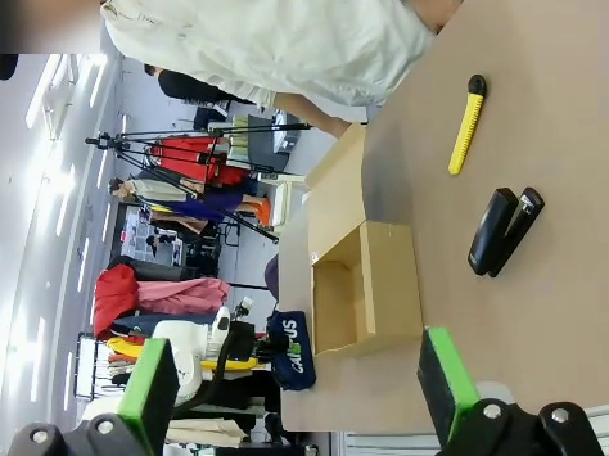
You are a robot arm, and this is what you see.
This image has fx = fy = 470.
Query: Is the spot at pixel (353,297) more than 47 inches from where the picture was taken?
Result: No.
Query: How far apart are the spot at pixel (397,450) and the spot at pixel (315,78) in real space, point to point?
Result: ~31.5 inches.
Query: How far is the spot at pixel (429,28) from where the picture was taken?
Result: ~32.1 inches.
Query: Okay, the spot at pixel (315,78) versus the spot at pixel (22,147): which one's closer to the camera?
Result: The spot at pixel (315,78).
